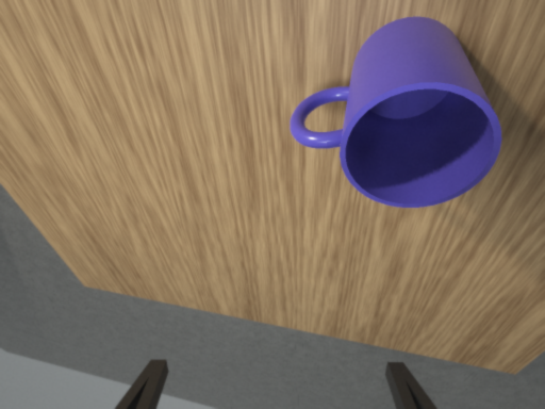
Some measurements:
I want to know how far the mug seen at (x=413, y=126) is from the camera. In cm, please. 24.4 cm
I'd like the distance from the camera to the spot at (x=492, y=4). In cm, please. 19.9 cm
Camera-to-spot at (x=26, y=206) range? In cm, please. 49.0 cm
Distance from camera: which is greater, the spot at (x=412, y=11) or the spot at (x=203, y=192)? The spot at (x=203, y=192)
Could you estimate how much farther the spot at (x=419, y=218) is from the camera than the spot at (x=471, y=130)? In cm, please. 14.2 cm
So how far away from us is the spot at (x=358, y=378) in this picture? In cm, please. 239.3 cm
